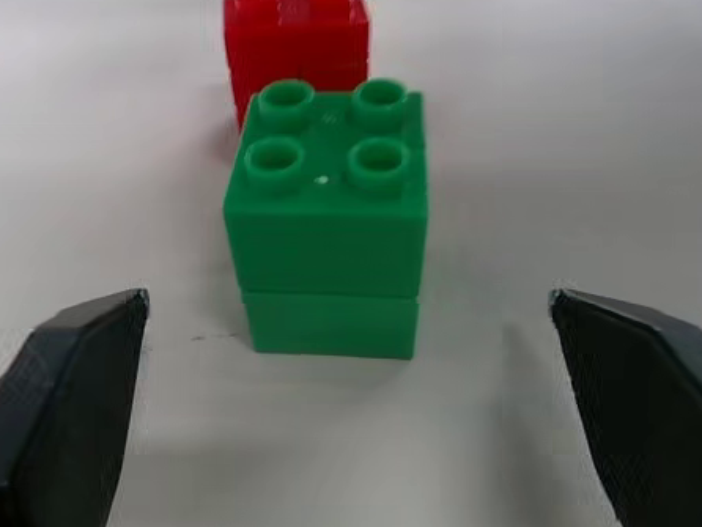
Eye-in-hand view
[request] What's the distance between the point at x=539, y=401 and the red cube seen at x=295, y=19? Report lengths in inches. A rough figure will do. Answer in JSON.
[reply] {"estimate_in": 4}
[request] What's the z-distance of the red cube seen at x=295, y=19 from the camera? Report lengths in inches. A rough figure will do. Answer in JSON.
[reply] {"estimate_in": 5}
[request] How far is the green cube seen at x=328, y=214 from me, looking through this camera? Report lengths in inches. A rough figure will do. Answer in JSON.
[reply] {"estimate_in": 4}
[request] Give me the range from the camera to the point at x=282, y=279. Report lengths in inches. A rough figure will do. Answer in JSON.
[reply] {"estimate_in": 4}
[request] Camera-to-point at x=254, y=490 range? Report lengths in inches. A rough figure will do. Answer in JSON.
[reply] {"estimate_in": 4}
[request] Not the pixel distance, the real one: how far is the green cube seen at x=328, y=214 from the point at x=263, y=508? Report lengths in inches. A rough figure will do. Answer in JSON.
[reply] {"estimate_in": 2}
[request] From the camera, how far is the point at x=263, y=508? Report lengths in inches. A rough figure will do. Answer in JSON.
[reply] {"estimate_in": 4}
[request] Please report the distance between the lens and the point at x=694, y=372. Report lengths in inches. A rough figure will do. Answer in JSON.
[reply] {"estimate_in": 3}
